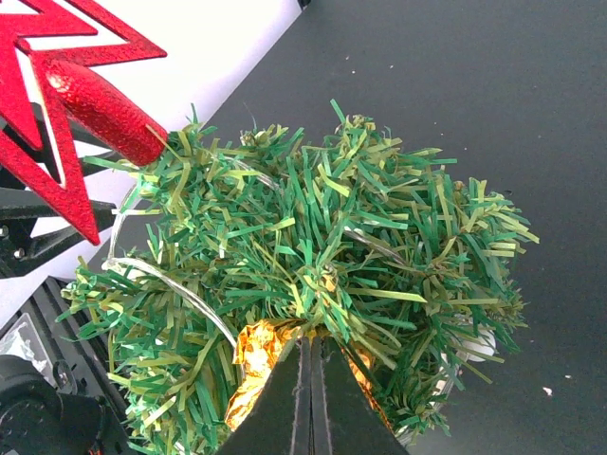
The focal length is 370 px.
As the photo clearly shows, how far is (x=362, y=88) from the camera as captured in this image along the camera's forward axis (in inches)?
20.70

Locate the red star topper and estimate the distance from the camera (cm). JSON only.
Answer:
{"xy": [57, 104], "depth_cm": 7.2}

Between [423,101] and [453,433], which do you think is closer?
[453,433]

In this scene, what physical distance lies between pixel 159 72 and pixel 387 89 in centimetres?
37.6

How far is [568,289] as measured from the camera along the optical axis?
29.8 cm

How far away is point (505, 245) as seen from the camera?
128mm

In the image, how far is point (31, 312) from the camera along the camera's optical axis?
0.600 meters

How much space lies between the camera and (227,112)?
65.2 centimetres

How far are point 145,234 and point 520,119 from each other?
527 mm

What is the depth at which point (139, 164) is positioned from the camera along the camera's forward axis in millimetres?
91

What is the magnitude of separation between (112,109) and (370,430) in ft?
0.258

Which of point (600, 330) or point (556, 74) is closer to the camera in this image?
point (600, 330)

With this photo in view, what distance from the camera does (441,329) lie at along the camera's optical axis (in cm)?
11.8

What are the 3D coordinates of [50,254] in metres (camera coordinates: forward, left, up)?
(0.252, 0.171, -0.018)

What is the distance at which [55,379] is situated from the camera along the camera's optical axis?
0.488 m

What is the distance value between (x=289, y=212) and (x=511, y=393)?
0.871ft

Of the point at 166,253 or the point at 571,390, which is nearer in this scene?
the point at 166,253

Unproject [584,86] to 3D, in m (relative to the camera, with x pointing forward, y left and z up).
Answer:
(0.380, -0.295, 0.147)
